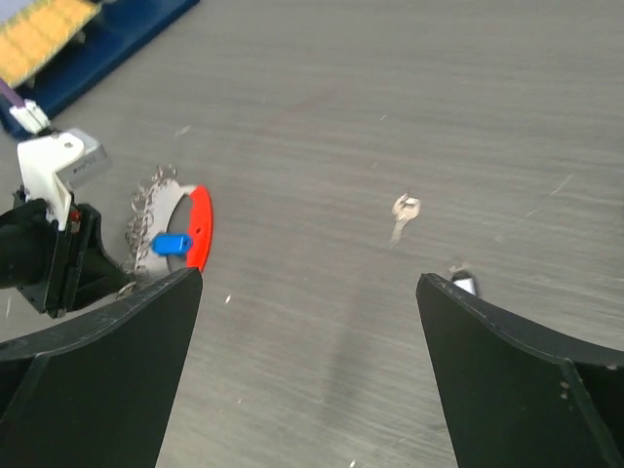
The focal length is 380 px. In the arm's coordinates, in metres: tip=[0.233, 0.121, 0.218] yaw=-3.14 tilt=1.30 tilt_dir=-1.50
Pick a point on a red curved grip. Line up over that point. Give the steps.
Red curved grip: at (200, 224)
Going straight down, the gripper lands at: (368, 348)
Offset right in the image ≈ -0.176 m
Offset up in the image ≈ 0.133 m
Image right, in the arm's axes = (cos(yaw), sin(yaw)) = (cos(-3.14), sin(-3.14)) = (-1.000, -0.002)
Image up, in the arm's axes = (-sin(yaw), cos(yaw)) = (0.002, -1.000)
Move = offset right × image right + offset up × image up = -0.176 × (-1.000, -0.002) + 0.133 × (0.002, -1.000) = (0.176, -0.133) m
New position = tip + move = (0.233, 0.121) + (0.176, -0.133) = (0.409, -0.012) m
Distance to move = √(0.176² + (-0.133)²) = 0.221 m
Lined up already (within 0.02 m)? 0.221 ≥ 0.02, so no
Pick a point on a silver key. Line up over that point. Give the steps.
Silver key: at (406, 209)
Going straight down, the gripper lands at: (368, 348)
Offset right in the image ≈ 0.043 m
Offset up in the image ≈ 0.130 m
Image right, in the arm's axes = (cos(yaw), sin(yaw)) = (cos(-3.14), sin(-3.14)) = (-1.000, -0.002)
Image up, in the arm's axes = (-sin(yaw), cos(yaw)) = (0.002, -1.000)
Move = offset right × image right + offset up × image up = 0.043 × (-1.000, -0.002) + 0.130 × (0.002, -1.000) = (-0.043, -0.130) m
New position = tip + move = (0.233, 0.121) + (-0.043, -0.130) = (0.190, -0.009) m
Distance to move = √((-0.043)² + (-0.130)²) = 0.137 m
Lined up already (within 0.02 m)? 0.137 ≥ 0.02, so no
